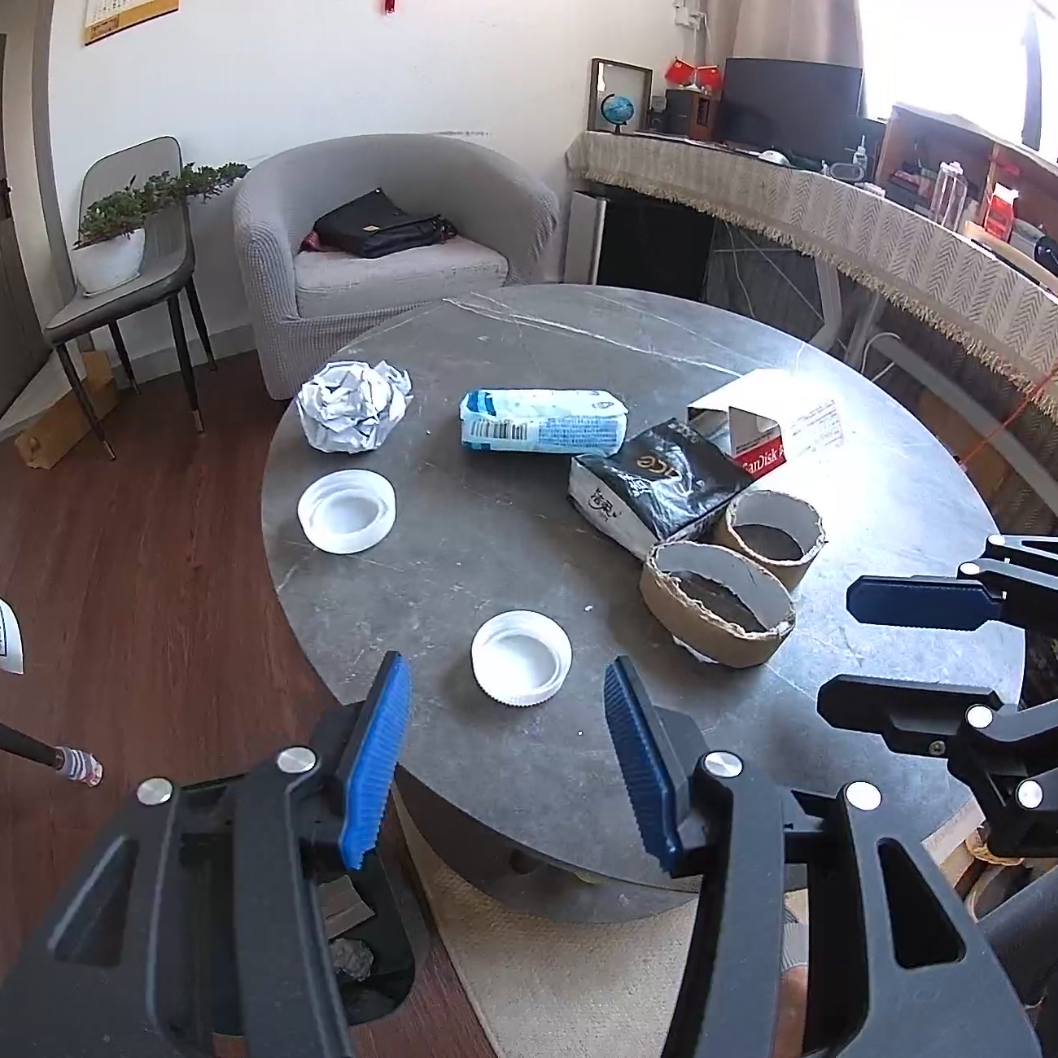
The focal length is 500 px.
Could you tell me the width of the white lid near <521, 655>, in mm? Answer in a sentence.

The white lid near <521, 655> is approximately 33 mm in width.

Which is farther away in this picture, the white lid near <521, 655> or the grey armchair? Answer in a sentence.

Between the white lid near <521, 655> and the grey armchair, the more distant from the lens is the grey armchair.

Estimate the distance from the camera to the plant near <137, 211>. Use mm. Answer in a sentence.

The distance between the lens and the plant near <137, 211> is 707 mm.

